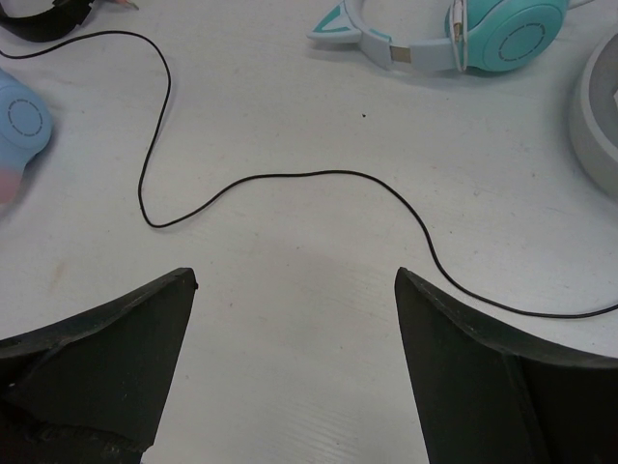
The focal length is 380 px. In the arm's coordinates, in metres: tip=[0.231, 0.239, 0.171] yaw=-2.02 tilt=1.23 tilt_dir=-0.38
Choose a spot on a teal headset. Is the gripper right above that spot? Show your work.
Teal headset: at (483, 34)
Going straight down, the gripper lands at: (337, 323)
Error right in the image ≈ 0.122 m
Error up in the image ≈ 0.206 m
Image right, in the arm's axes = (cos(yaw), sin(yaw)) = (cos(-2.02), sin(-2.02)) = (-0.434, -0.901)
Image up, in the arm's axes = (-sin(yaw), cos(yaw)) = (0.901, -0.434)
Move = error right × image right + error up × image up = 0.122 × (-0.434, -0.901) + 0.206 × (0.901, -0.434) = (0.133, -0.199) m
Goal = tip + move = (0.231, 0.239) + (0.133, -0.199) = (0.364, 0.040) m
Length of the move = √(0.133² + (-0.199)²) = 0.239 m
Lined up (within 0.02 m)? 0.239 ≥ 0.02, so no
